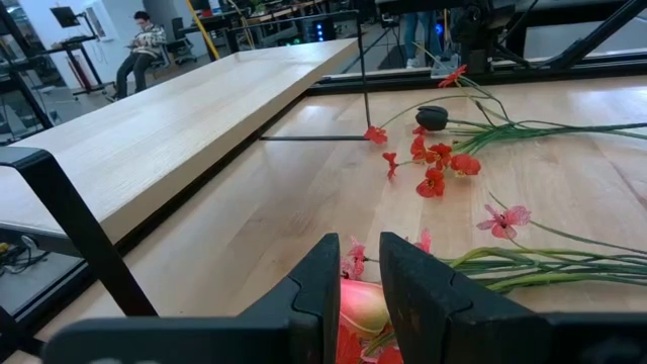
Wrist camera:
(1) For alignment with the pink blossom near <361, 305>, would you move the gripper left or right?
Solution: Confirmed: right.
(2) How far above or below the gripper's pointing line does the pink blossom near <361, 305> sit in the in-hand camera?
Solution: It's 76 mm down.
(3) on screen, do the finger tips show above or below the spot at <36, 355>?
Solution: The finger tips appear above the spot at <36, 355> in the picture.
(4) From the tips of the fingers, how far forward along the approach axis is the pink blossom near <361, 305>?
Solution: The pink blossom near <361, 305>: 59 mm.
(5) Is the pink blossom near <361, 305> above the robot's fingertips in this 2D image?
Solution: No.
